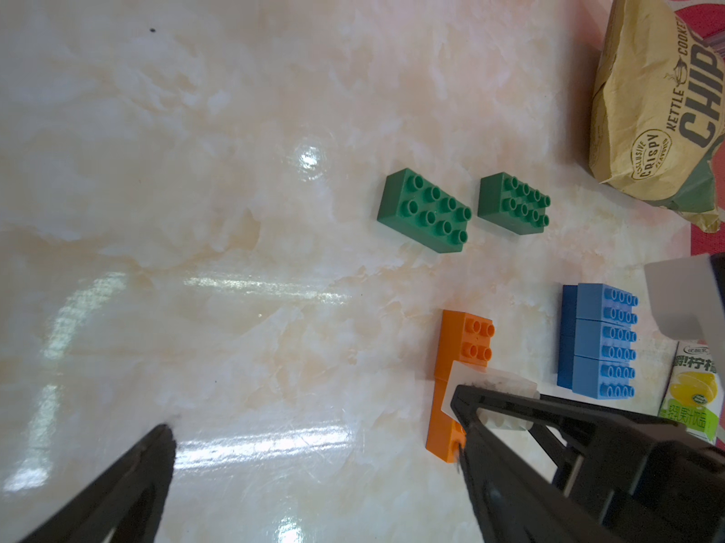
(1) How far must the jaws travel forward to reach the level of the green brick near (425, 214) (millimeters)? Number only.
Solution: 125
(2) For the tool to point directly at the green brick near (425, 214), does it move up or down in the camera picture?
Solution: up
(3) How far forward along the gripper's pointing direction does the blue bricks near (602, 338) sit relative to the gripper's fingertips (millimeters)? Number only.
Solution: 152
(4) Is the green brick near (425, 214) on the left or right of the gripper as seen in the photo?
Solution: right
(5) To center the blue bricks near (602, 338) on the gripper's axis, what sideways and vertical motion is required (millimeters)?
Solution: right 250 and down 88
